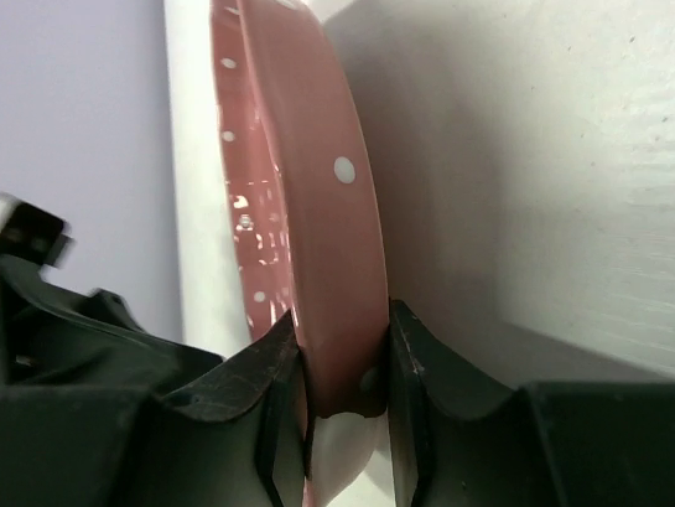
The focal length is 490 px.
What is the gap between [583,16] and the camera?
10.1cm

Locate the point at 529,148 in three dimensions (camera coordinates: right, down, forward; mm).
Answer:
(47, -26, 118)

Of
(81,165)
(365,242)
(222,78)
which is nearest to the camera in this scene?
(365,242)

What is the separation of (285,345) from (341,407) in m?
0.025

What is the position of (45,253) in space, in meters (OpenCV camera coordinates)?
(-0.189, 0.000, 0.318)

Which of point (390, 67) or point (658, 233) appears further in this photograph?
point (390, 67)

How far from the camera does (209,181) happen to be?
44.0 centimetres

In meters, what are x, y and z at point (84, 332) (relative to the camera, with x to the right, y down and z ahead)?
(-0.126, 0.039, 0.245)

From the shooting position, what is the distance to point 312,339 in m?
0.109

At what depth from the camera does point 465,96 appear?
13.6 cm

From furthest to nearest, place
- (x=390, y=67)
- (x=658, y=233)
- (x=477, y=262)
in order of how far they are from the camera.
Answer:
(x=390, y=67), (x=477, y=262), (x=658, y=233)

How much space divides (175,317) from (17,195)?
0.243 metres

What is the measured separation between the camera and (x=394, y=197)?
0.569 ft

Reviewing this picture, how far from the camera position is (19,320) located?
25.7 centimetres

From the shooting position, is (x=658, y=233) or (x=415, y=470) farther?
(x=658, y=233)

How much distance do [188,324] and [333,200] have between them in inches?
21.19

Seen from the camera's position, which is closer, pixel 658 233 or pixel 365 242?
pixel 658 233

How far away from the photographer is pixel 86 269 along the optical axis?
2.046 ft

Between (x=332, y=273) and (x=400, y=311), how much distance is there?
2.7 centimetres

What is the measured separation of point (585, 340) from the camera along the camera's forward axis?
0.108 m

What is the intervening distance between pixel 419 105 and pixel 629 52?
7.1 centimetres

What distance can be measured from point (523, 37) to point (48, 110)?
24.42 inches

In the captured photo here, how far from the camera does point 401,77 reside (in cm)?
16.3
